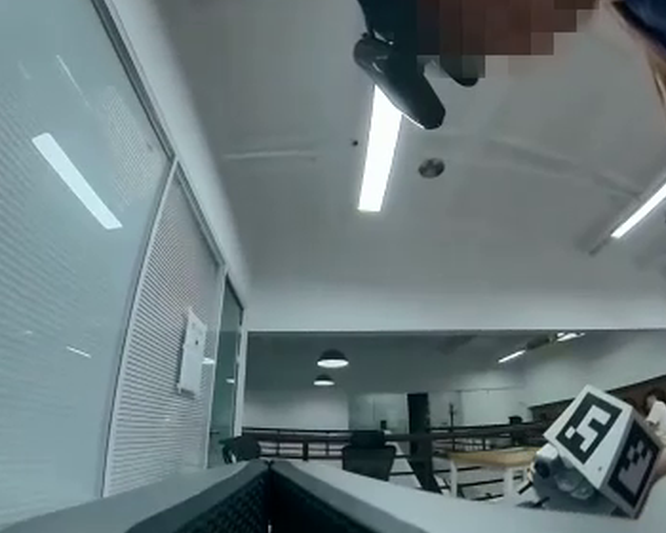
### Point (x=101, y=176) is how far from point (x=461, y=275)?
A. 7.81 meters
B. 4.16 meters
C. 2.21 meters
B

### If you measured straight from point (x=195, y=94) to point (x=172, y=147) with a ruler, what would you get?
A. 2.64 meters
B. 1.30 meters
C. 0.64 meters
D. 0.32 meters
C

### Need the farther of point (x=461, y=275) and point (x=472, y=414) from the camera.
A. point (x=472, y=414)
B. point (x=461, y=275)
A

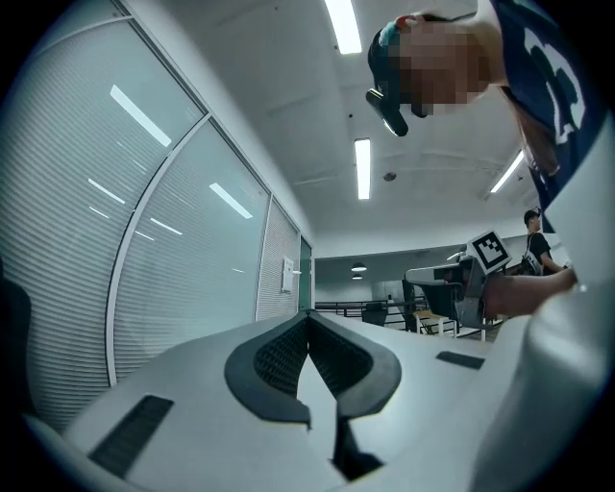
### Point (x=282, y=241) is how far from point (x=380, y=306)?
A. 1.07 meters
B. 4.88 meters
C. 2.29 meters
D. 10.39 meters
C

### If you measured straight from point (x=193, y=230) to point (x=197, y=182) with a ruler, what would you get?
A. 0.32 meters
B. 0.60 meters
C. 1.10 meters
A

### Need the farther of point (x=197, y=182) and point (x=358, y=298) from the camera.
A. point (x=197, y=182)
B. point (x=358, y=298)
B

